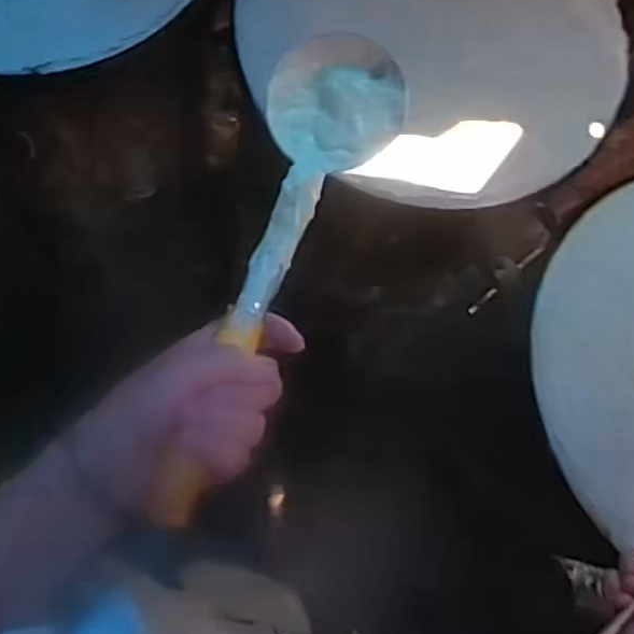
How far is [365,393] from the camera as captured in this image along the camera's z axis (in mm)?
1103

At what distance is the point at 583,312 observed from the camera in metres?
0.603

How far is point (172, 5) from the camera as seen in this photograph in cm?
62.7

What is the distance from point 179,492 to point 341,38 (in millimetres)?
319

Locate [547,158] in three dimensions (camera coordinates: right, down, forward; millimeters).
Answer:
(210, -150, 644)

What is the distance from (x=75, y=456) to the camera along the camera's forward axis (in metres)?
0.364

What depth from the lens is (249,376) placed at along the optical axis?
37.3 centimetres

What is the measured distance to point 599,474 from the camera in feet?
1.912

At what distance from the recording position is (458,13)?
0.629 meters

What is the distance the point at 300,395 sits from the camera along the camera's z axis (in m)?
1.130

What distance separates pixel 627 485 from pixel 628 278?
0.166 meters

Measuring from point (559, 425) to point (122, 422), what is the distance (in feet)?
1.217

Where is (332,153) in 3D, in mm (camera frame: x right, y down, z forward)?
(10, -120, 488)

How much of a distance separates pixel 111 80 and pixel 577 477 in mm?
591

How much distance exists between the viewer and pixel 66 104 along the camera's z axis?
0.710 metres

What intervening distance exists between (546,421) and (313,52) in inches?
13.74

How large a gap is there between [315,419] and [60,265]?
1.627ft

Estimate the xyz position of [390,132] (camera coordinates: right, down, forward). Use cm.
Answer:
(5.0, -13.1, 47.6)
